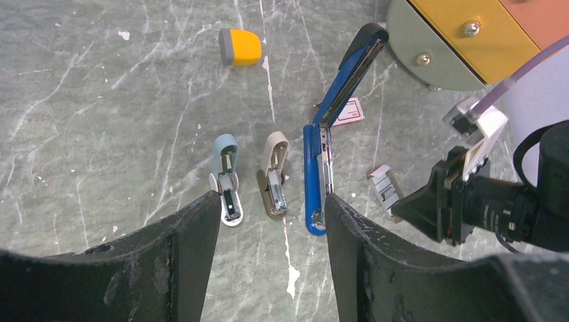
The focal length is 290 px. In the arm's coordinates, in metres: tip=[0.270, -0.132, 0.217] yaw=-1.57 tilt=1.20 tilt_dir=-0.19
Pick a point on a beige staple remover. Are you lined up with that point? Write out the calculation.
Beige staple remover: pixel (269, 174)
Where the gripper would land, going straight down: (199, 220)
Error right in the picture ≈ 0.075 m
Error up in the picture ≈ 0.058 m
Picture right, in the arm's axes = (cos(yaw), sin(yaw)) = (cos(-1.57), sin(-1.57)) = (0.001, -1.000)
Picture up, in the arm's axes = (-sin(yaw), cos(yaw)) = (1.000, 0.001)
Move = error right × picture right + error up × picture up = 0.075 × (0.001, -1.000) + 0.058 × (1.000, 0.001) = (0.058, -0.075) m
Target = tip + move = (0.270, -0.132) + (0.058, -0.075) = (0.328, -0.207) m
Length of the move = √(0.058² + (-0.075)²) = 0.095 m
Lined up (within 0.02 m)? 0.095 ≥ 0.02, so no
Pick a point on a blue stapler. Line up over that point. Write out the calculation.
Blue stapler: pixel (368, 43)
Where the gripper would land, going straight down: (199, 220)
Error right in the picture ≈ 0.136 m
Error up in the picture ≈ 0.183 m
Picture right, in the arm's axes = (cos(yaw), sin(yaw)) = (cos(-1.57), sin(-1.57)) = (0.001, -1.000)
Picture up, in the arm's axes = (-sin(yaw), cos(yaw)) = (1.000, 0.001)
Move = error right × picture right + error up × picture up = 0.136 × (0.001, -1.000) + 0.183 × (1.000, 0.001) = (0.183, -0.136) m
Target = tip + move = (0.270, -0.132) + (0.183, -0.136) = (0.453, -0.268) m
Length of the move = √(0.183² + (-0.136)²) = 0.228 m
Lined up to begin with (within 0.02 m)? 0.228 ≥ 0.02, so no
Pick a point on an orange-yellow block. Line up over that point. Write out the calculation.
Orange-yellow block: pixel (239, 41)
Where the gripper would land, going straight down: (199, 220)
Error right in the picture ≈ 0.026 m
Error up in the picture ≈ 0.227 m
Picture right, in the arm's axes = (cos(yaw), sin(yaw)) = (cos(-1.57), sin(-1.57)) = (0.001, -1.000)
Picture up, in the arm's axes = (-sin(yaw), cos(yaw)) = (1.000, 0.001)
Move = error right × picture right + error up × picture up = 0.026 × (0.001, -1.000) + 0.227 × (1.000, 0.001) = (0.227, -0.026) m
Target = tip + move = (0.270, -0.132) + (0.227, -0.026) = (0.497, -0.158) m
Length of the move = √(0.227² + (-0.026)²) = 0.228 m
Lined up to begin with (within 0.02 m)? 0.228 ≥ 0.02, so no
